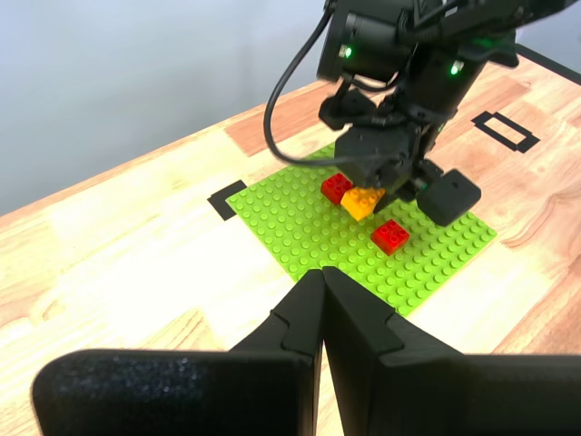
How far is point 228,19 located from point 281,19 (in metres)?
0.201

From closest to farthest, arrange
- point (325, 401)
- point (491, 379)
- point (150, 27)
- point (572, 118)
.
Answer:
point (491, 379)
point (325, 401)
point (572, 118)
point (150, 27)

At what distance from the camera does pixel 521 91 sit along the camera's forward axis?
671mm

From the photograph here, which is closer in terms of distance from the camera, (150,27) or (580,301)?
(580,301)

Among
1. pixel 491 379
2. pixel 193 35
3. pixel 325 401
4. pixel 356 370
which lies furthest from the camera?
pixel 193 35

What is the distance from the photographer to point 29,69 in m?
0.814

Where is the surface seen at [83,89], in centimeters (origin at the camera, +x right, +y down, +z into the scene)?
(-52.8, -33.0, 91.5)

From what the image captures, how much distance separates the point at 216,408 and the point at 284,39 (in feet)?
4.351

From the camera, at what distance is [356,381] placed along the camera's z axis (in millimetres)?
69

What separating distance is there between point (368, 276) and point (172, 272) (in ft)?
0.739

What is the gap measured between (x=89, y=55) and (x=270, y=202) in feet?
2.372

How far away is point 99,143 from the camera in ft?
3.423

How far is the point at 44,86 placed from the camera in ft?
2.809

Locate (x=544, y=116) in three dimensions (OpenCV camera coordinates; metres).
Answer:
(0.454, -0.178, 0.626)

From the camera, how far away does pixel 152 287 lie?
0.396 meters

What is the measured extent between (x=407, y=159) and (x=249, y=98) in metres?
1.064

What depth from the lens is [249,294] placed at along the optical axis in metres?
0.396

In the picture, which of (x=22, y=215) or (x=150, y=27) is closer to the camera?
(x=22, y=215)

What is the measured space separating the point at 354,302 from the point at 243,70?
4.042 feet

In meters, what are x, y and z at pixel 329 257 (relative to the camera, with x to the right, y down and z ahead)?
(0.049, 0.048, 0.428)

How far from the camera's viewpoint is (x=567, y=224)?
0.479m

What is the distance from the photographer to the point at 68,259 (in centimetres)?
41.2

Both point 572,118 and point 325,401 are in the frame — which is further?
point 572,118
